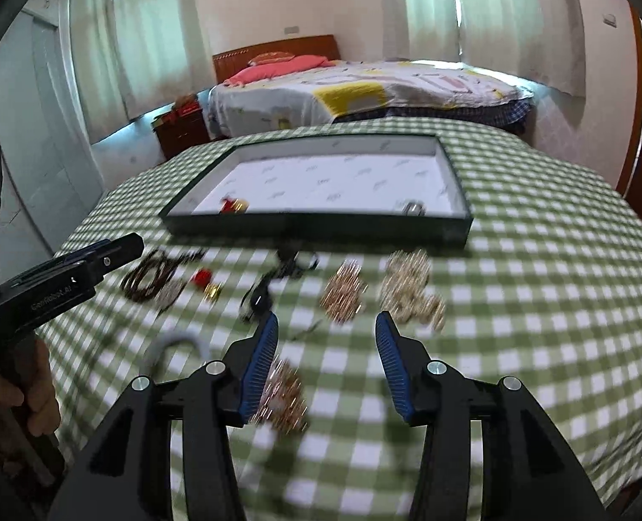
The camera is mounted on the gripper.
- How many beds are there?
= One bed
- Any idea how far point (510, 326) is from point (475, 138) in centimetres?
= 38.8
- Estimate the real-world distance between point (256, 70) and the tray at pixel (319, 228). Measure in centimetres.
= 225.8
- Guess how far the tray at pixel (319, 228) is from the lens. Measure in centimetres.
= 22.4
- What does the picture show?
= A gripper with blue-padded fingers is held over a table with a green checked cloth, small jewelry-like items and a shallow white-lined box, with a bed in the background.
